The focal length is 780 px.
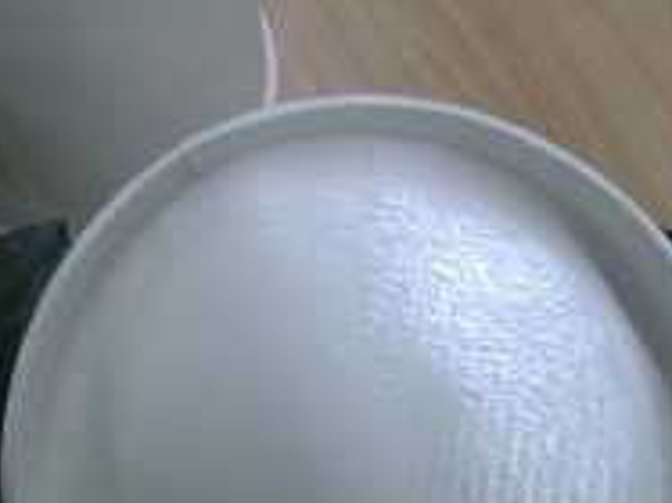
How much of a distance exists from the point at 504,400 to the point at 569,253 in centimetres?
1.7

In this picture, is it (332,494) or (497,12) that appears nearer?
(332,494)

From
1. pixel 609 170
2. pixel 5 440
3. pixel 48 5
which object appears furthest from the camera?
pixel 609 170

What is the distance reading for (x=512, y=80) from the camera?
0.353 metres

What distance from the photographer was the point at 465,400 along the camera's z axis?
0.253 feet

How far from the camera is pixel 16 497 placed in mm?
69

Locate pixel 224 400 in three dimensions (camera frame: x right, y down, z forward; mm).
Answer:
(-11, 15, 76)

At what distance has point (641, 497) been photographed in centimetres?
7.6

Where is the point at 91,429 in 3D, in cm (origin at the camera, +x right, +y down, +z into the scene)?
(-2.4, 1.7, 7.5)

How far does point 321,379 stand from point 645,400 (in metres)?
0.031

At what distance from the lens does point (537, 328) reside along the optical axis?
3.15 inches

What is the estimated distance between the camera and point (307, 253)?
0.081m

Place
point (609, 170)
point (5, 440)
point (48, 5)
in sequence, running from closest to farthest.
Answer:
1. point (5, 440)
2. point (48, 5)
3. point (609, 170)

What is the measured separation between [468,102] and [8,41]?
26.4 cm

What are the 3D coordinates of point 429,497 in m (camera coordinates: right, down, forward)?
(0.009, 0.023, 0.074)

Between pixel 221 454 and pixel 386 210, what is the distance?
0.030 metres

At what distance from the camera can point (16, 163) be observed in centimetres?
13.6

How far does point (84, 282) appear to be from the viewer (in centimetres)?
7.7

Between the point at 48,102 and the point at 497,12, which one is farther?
the point at 497,12

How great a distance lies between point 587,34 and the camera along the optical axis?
0.364 metres

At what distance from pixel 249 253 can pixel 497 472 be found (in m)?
0.032

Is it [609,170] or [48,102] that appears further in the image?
[609,170]
